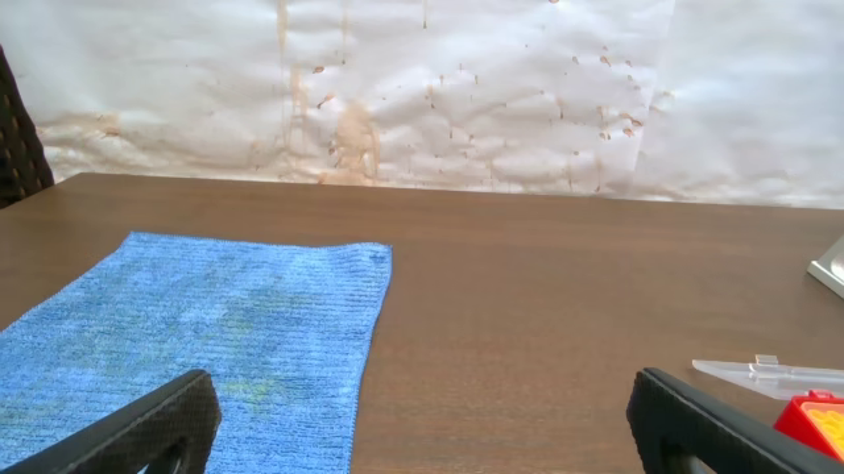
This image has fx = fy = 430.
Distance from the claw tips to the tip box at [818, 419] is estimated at 10 inches.
